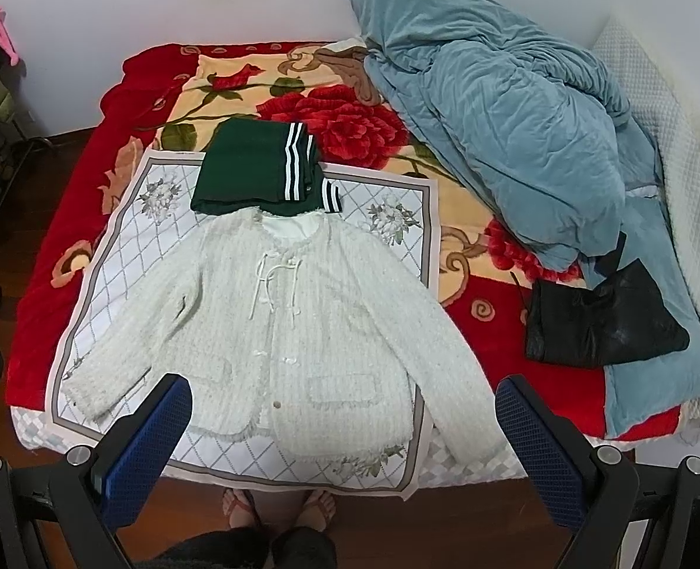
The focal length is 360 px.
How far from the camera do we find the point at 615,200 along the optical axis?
2.219 ft

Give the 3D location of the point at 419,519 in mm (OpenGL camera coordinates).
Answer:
(228, -766, -983)

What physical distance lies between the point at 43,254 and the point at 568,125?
1405 mm

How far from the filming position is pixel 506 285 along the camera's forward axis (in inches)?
31.94

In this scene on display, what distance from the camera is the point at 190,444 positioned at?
0.617 metres

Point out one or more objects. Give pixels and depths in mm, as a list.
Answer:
- cream tweed jacket [275, 325]: 729 mm
- white lattice-patterned cloth [129, 238]: 790 mm
- black garment [594, 319]: 727 mm

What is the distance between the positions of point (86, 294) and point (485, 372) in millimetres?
945

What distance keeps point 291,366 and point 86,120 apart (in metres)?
1.825

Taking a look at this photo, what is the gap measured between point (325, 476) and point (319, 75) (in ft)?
3.855

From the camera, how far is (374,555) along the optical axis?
3.035 feet

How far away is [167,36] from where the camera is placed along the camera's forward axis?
1081 mm

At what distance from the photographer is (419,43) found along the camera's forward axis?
0.868 metres

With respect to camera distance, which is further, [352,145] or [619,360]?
[352,145]

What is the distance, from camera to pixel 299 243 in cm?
80.4

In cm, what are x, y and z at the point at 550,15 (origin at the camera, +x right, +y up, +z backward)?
(80.5, 105.6, -97.2)

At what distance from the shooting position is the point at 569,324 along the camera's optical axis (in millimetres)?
735
